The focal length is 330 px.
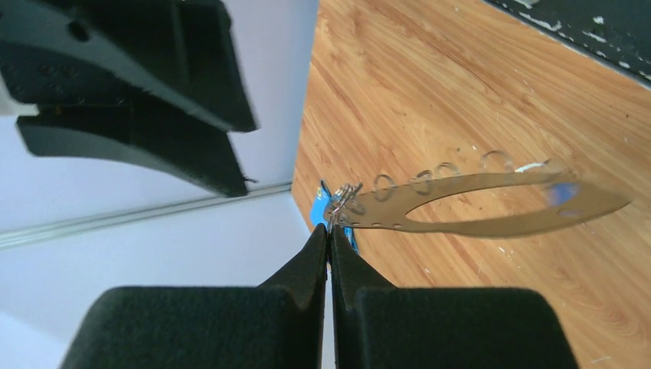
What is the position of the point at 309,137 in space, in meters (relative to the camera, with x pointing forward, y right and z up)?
(0.855, -0.056, 0.130)

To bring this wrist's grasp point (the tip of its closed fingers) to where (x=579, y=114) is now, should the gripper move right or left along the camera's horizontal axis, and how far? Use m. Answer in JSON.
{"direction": "right", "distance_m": 0.223}

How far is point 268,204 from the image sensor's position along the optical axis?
1.059 meters

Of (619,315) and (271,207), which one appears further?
(271,207)

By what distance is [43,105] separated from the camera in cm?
17.0

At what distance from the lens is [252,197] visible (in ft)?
3.488

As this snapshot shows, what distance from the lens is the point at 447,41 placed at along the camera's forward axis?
409 mm

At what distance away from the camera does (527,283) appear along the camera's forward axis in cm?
37.0

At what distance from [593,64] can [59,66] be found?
0.376 metres

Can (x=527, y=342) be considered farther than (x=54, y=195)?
No

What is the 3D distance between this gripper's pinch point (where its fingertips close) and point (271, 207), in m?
0.925

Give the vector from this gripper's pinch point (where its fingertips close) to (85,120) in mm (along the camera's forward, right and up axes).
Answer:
(21, -127, 54)

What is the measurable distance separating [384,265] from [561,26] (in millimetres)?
465

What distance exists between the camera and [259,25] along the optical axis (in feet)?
2.347

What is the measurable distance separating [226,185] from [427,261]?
1.412 feet

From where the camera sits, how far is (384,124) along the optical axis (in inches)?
21.89

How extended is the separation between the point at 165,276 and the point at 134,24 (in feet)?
2.673

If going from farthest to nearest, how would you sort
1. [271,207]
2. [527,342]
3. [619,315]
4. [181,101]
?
[271,207] → [619,315] → [181,101] → [527,342]

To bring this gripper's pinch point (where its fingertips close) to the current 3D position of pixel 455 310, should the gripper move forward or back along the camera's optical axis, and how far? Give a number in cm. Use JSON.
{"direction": "back", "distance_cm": 11.6}

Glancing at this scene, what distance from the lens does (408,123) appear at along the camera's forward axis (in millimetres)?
502

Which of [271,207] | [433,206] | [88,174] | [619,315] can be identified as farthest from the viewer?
[271,207]

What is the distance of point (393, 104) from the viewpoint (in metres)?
0.527

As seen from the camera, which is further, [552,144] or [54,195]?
[54,195]

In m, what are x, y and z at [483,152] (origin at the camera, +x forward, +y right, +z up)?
(0.392, 0.180, 0.042)

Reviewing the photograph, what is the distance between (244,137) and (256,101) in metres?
0.114

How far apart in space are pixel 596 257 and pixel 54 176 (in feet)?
3.338

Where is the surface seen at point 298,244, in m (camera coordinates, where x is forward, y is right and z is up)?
(0.973, -0.097, -0.167)
